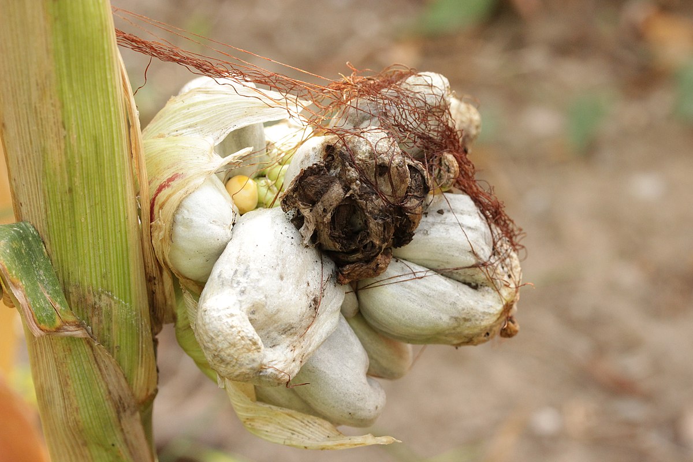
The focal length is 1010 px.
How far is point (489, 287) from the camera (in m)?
0.270
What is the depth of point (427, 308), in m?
0.261
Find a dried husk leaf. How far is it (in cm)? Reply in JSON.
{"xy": [196, 145], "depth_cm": 24.9}
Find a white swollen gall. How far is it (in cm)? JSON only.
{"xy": [267, 301], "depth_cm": 23.4}
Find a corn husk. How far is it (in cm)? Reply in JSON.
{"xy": [264, 413], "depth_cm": 26.8}
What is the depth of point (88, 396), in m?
0.257
